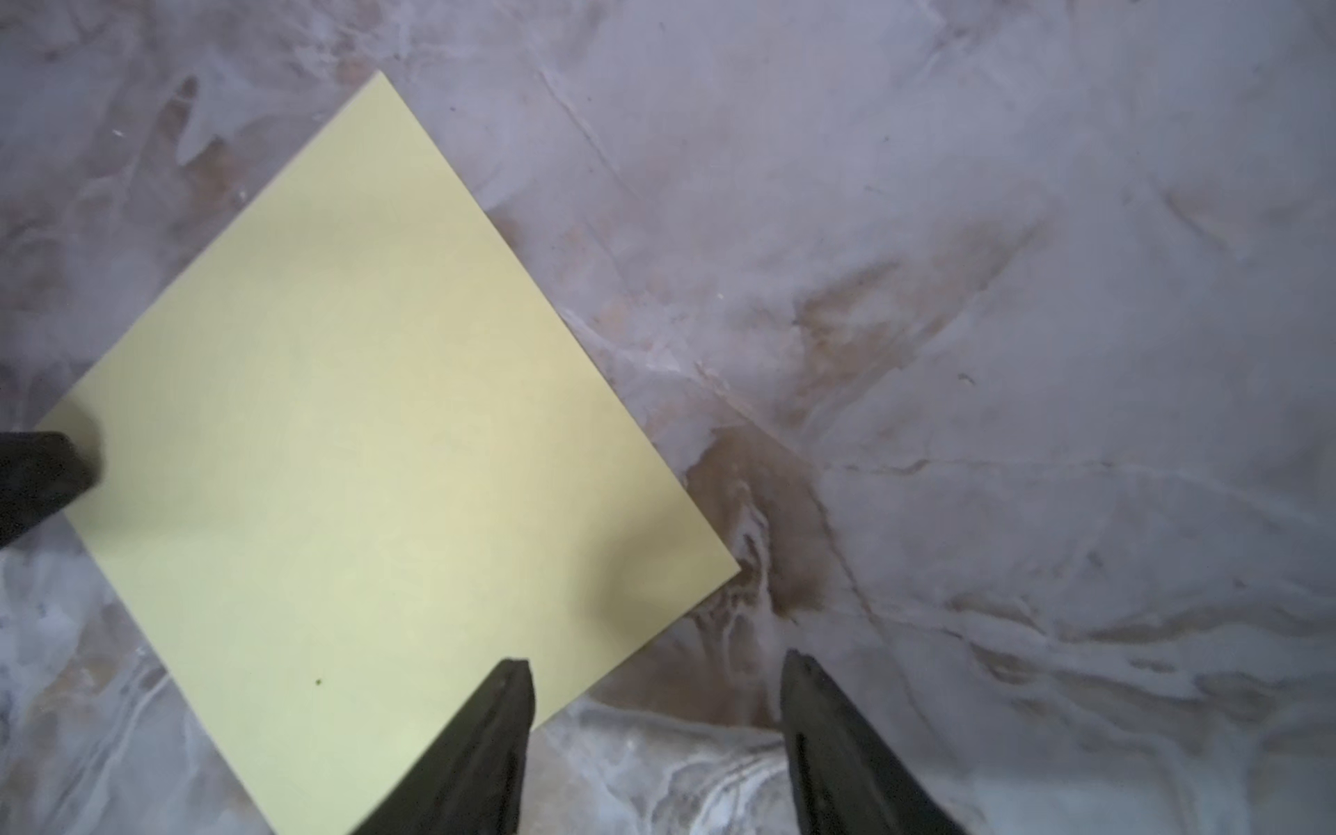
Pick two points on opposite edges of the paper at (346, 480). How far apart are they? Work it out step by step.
Physical size ≈ 14.4 cm
Edge pixels: (142, 628), (563, 324)
Size in pixels = sqrt((563 - 142)^2 + (628 - 324)^2) = 519 px
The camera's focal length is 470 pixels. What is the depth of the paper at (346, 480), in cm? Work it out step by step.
Distance = focal length * physical size / size in pixels = 470 * 14.4 / 519 = 13.0 cm
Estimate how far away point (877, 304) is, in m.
0.106
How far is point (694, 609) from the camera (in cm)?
11.3
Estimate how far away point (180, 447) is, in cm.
12.7
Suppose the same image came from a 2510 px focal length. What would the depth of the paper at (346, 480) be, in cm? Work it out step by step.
Distance = focal length * physical size / size in pixels = 2510 * 14.4 / 519 = 69.6 cm
